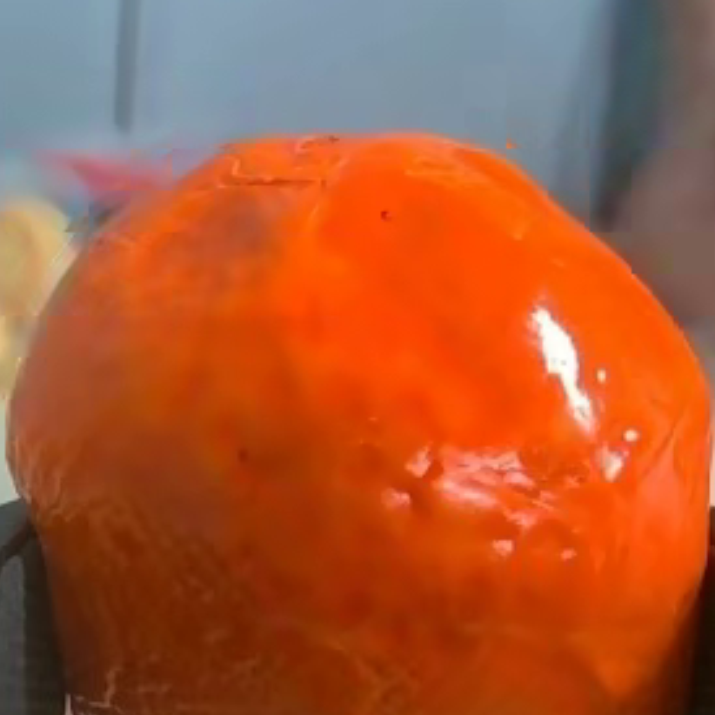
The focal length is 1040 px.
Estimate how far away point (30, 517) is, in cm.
8.9
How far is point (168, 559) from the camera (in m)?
0.076
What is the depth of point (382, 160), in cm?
8.3
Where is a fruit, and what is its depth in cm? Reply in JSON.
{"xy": [364, 429], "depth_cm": 7.1}
